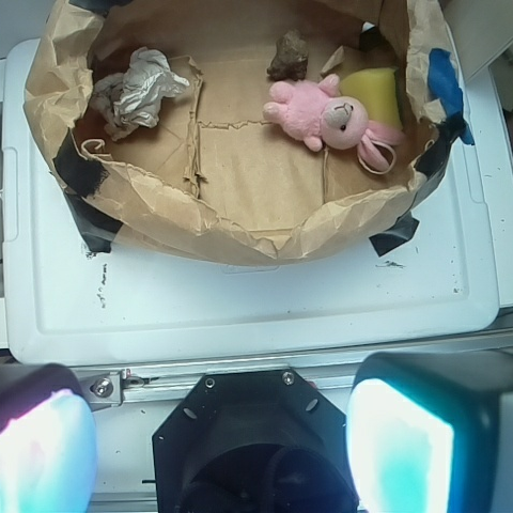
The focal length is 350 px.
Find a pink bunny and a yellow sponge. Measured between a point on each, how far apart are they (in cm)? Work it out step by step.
Pink bunny: at (316, 117), depth ~ 25.9 cm
Yellow sponge: at (371, 86), depth ~ 25.7 cm
Gap in the image plane ~ 4.9 cm
Depth gap = 25.9 - 25.7 = 0.2 cm
Distance = sqrt(gap in the image plane**2 + depth gap**2) = sqrt(4.9**2 + 0.2**2) = 4.9 cm
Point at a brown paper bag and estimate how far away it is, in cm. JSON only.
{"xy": [215, 186], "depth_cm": 29.3}
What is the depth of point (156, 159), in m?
0.30
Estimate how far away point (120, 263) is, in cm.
29.6
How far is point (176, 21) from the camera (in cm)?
28.7
